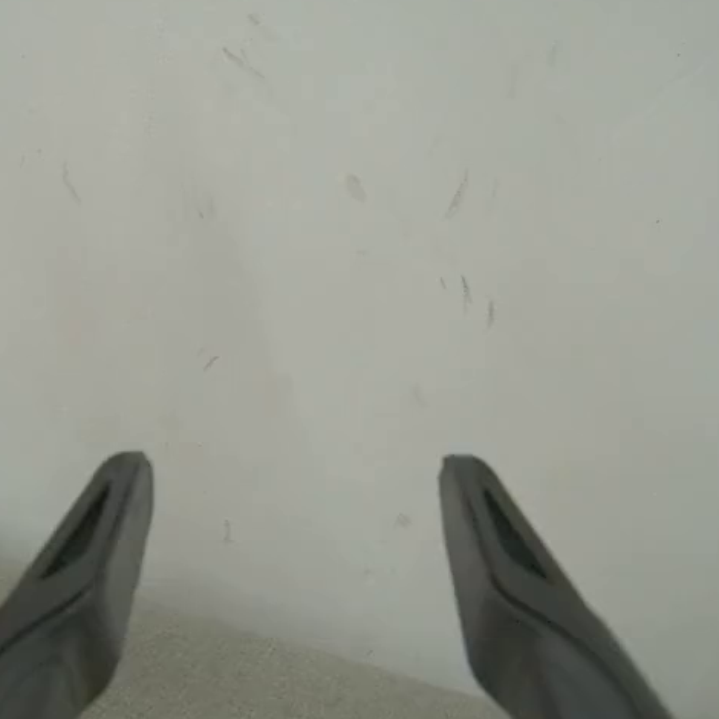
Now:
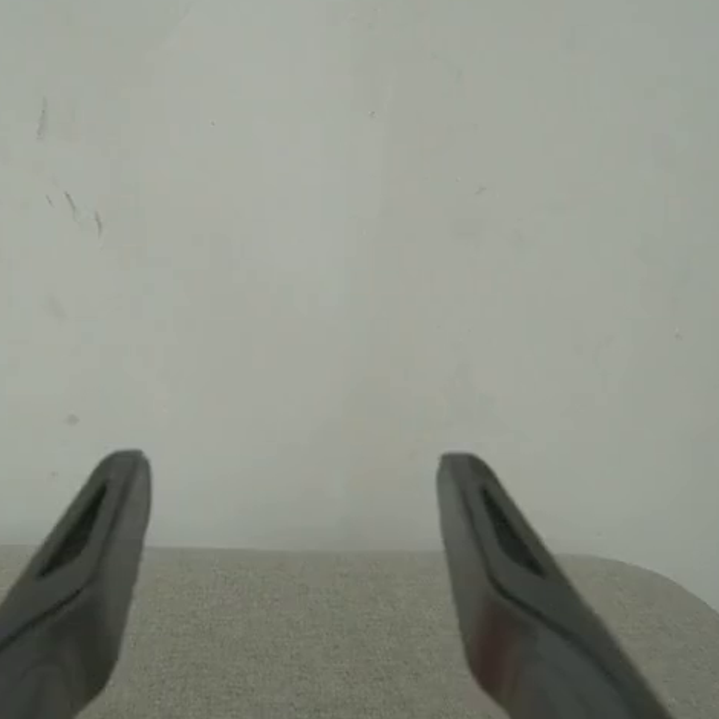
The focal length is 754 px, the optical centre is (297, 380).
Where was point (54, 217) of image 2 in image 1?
[442, 303]
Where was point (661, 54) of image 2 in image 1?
out of view
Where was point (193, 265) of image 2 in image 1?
[592, 382]
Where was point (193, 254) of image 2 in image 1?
[595, 370]
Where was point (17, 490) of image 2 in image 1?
[325, 582]
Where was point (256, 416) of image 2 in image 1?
[622, 571]
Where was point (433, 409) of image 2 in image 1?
out of view
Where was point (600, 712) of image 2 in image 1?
on the gripper
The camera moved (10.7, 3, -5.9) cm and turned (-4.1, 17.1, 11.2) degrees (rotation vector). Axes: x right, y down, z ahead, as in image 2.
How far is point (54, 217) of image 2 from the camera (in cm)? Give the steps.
Match in image 1: (442, 303)
Lens distortion: small
With the camera's turn undone = (442, 303) rotated by (4.1, -17.1, -11.2) degrees = (193, 244)
Shift in x = 193 − 54 = 139 px
Pixels from centre = 193 − 297 = -104 px
Depth = (focal length × move right − pixels from centre × move ahead) / shift = (754 × 10.7 − (-104) × (-5.9)) / 139 = (8067.8 − 613.6) / 139 = 7454.2 / 139 = 53.6 cm
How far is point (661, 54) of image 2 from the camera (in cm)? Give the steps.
Match in image 1: out of view, so can't triangulate
Estimated depth ≈ 50.8 cm
